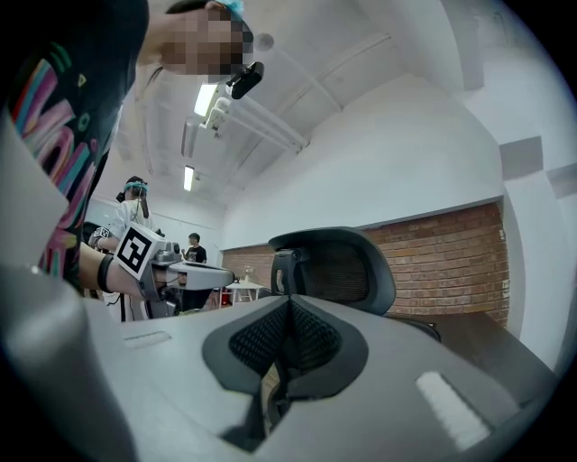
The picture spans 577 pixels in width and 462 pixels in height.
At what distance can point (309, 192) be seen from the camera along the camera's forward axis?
5.142 ft

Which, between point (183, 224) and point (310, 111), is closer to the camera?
point (310, 111)

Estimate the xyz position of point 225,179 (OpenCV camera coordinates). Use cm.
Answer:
(-159.9, -126.5, 314.6)

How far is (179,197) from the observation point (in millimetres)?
3688

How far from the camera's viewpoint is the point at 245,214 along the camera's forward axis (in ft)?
9.86

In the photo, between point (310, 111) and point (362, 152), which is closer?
point (362, 152)

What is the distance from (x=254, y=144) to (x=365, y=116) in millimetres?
1805

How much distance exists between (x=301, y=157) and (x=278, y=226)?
105.0cm

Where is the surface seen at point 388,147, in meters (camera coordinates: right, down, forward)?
(0.846, -0.702, 0.918)

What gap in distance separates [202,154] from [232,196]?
1947 mm

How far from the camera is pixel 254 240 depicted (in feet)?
7.79

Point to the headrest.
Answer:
[339, 263]

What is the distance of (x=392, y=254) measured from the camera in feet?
2.80

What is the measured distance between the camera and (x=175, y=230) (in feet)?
11.55

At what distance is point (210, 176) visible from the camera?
9.998 ft

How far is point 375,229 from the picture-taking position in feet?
3.23

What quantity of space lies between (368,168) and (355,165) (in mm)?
142

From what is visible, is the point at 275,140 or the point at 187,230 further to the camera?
the point at 187,230
